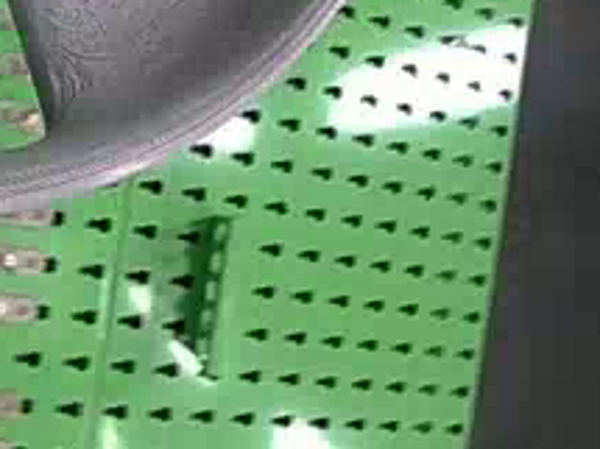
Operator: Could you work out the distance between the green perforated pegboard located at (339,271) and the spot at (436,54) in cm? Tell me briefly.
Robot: Looks like 30.6 cm.
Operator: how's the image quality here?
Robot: It's blurry and low-res, with bright glare spots washing out parts of the scene.
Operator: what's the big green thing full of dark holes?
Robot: It looks like a pegboard-style panel with rows of keyhole-shaped holes.
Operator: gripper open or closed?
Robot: can't tell from this view
